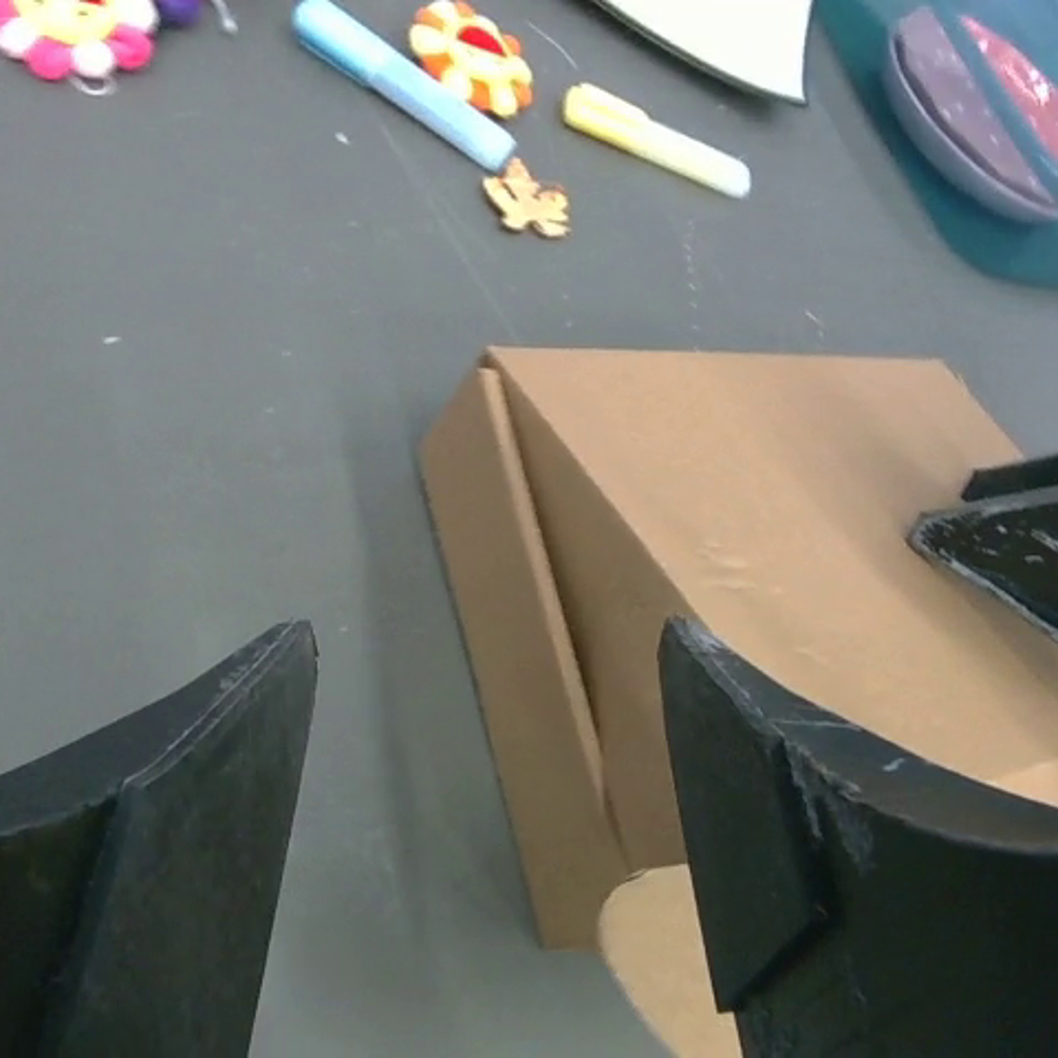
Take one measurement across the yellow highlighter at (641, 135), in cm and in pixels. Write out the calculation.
Real span ≈ 12.0 cm
Endpoints: (564, 97), (748, 188)
Span in the image = √((748 - 564)² + (188 - 97)²) = 205 px
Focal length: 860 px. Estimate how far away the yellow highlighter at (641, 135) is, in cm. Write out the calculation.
Distance from the camera = focal length × real span / span in the image = 860 × 12.0 / 205 = 50.3 cm
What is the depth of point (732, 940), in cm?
10.6
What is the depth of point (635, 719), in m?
0.232
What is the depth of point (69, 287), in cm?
30.7
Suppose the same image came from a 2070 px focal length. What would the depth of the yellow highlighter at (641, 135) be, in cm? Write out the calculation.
Distance from the camera = focal length × real span / span in the image = 2070 × 12.0 / 205 = 121.2 cm
